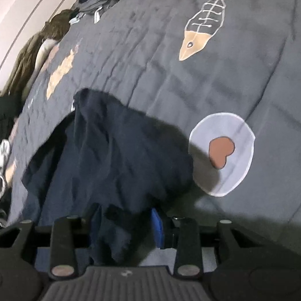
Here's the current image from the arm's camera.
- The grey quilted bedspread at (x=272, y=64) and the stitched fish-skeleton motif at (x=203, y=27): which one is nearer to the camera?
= grey quilted bedspread
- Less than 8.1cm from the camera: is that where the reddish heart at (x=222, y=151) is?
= nope
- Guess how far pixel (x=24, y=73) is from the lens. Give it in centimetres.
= 116.3
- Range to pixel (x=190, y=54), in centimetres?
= 22.3
